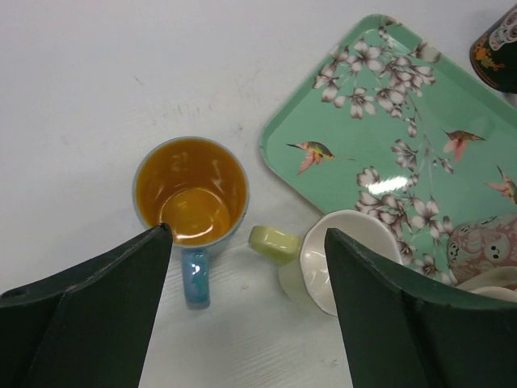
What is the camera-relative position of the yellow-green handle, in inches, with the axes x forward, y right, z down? (9.6, 0.7, 1.5)
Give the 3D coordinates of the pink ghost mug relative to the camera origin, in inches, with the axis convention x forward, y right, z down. (12.8, 9.2, 2.0)
